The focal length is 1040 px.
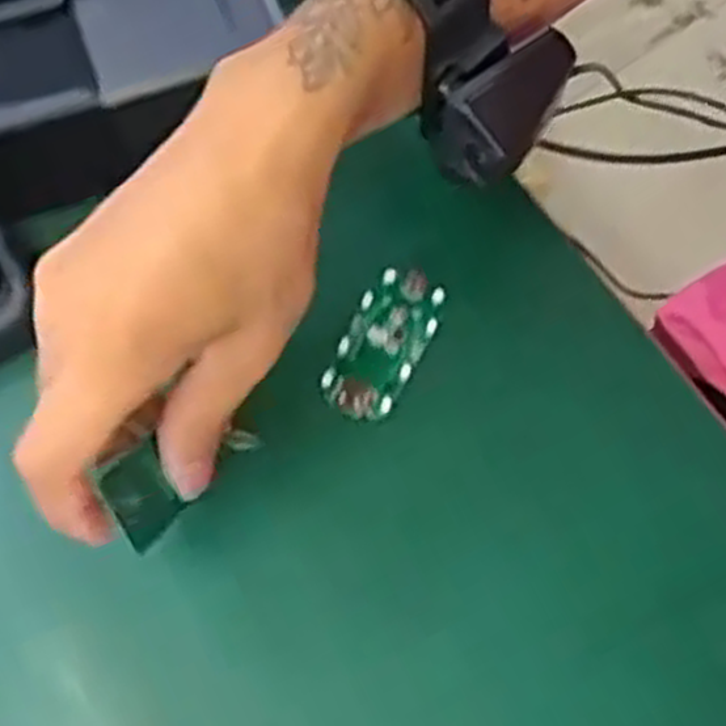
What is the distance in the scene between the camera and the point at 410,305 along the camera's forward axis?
0.417 m

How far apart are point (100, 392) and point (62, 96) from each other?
0.148 meters

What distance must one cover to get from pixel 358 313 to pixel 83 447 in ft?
0.451

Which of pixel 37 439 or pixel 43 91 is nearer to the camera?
pixel 37 439

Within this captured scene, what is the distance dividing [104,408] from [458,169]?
0.481ft

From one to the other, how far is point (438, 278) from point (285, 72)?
0.115 m

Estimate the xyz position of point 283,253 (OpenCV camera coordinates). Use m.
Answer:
(-0.024, -0.033, 0.326)

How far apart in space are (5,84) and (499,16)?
0.185m

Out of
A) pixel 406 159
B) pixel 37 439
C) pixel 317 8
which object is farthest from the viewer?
pixel 406 159

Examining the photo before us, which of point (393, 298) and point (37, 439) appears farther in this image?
point (393, 298)

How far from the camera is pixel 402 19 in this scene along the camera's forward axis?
0.348 metres

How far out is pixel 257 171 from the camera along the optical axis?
322 mm

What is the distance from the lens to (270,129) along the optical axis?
0.325 meters

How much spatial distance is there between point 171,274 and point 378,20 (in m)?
0.109

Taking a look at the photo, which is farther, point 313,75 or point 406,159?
point 406,159

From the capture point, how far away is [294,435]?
397 mm

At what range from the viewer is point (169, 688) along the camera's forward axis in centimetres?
35.8

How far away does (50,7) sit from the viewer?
1.388 feet

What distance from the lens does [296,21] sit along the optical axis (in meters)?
0.351

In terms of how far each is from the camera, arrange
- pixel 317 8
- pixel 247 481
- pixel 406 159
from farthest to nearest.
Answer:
pixel 406 159 → pixel 247 481 → pixel 317 8

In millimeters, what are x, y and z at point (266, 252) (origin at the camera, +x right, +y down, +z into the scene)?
(-29, -33, 323)

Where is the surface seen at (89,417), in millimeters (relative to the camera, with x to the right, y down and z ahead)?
(-79, 16, 310)

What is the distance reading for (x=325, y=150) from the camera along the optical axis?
33.2cm
